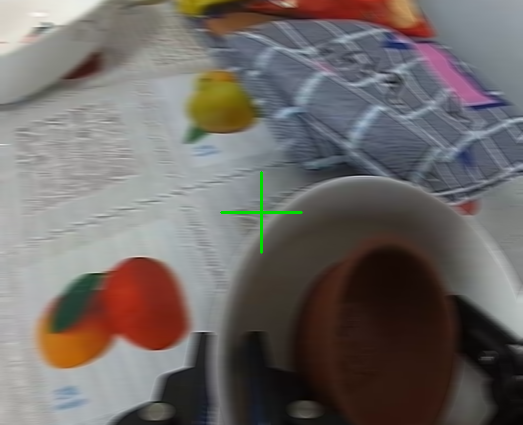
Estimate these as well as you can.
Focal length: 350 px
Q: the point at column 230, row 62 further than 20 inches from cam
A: no
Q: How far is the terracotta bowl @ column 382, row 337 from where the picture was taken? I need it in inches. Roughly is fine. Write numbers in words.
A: five inches
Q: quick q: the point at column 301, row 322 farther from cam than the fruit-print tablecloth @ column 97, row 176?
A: no
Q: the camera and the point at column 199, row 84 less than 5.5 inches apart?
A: no
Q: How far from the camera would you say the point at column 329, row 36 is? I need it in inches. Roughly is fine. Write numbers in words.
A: ten inches
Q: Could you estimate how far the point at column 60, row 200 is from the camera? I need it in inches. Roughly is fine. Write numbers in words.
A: eight inches
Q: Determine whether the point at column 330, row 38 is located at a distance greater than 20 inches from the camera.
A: no
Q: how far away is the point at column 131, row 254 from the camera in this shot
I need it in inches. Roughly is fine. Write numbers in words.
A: seven inches
